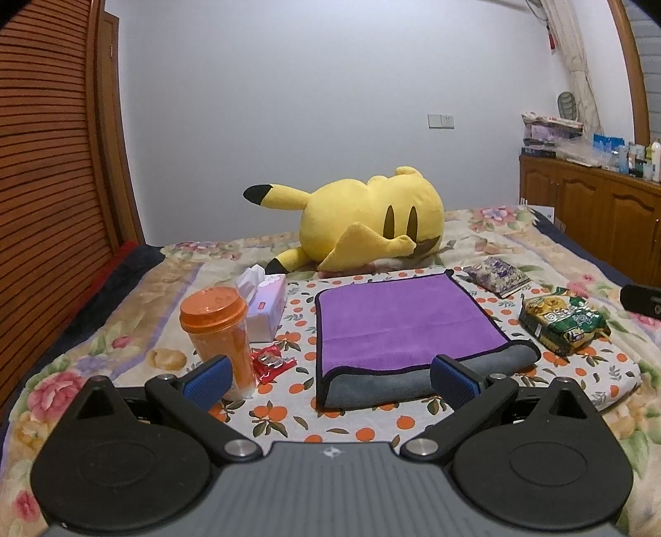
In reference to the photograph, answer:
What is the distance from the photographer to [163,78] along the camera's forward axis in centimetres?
139.5

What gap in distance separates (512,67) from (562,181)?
910 millimetres

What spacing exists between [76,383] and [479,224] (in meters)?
1.26

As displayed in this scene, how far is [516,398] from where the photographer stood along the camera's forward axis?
3.38 inches

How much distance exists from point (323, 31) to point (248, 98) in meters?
0.63

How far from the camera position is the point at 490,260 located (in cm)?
64.1

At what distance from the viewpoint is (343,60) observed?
57.86 inches

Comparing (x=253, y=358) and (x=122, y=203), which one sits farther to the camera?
(x=122, y=203)

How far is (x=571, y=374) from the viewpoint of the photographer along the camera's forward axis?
332 millimetres

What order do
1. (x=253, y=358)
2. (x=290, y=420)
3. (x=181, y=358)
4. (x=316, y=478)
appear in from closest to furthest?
(x=316, y=478) < (x=290, y=420) < (x=253, y=358) < (x=181, y=358)

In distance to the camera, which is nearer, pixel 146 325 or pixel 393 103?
pixel 146 325

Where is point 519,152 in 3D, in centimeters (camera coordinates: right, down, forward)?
(130.6, -94.6, 172.0)

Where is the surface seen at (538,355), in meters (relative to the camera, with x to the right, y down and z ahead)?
(0.290, 0.097, 0.357)

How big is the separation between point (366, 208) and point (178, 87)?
1.64 m

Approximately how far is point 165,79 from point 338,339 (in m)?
1.99

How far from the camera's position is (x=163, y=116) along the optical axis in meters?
1.51

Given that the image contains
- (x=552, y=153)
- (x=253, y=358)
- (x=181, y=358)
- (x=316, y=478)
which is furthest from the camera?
(x=552, y=153)

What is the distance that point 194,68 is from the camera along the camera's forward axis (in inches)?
55.13

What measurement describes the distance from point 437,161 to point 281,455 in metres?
2.01

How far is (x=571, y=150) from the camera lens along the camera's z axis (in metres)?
1.23

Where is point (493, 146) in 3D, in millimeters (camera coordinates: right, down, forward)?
(1077, -946, 1713)

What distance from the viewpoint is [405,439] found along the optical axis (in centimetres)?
30.3

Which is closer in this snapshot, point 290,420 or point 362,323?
point 290,420
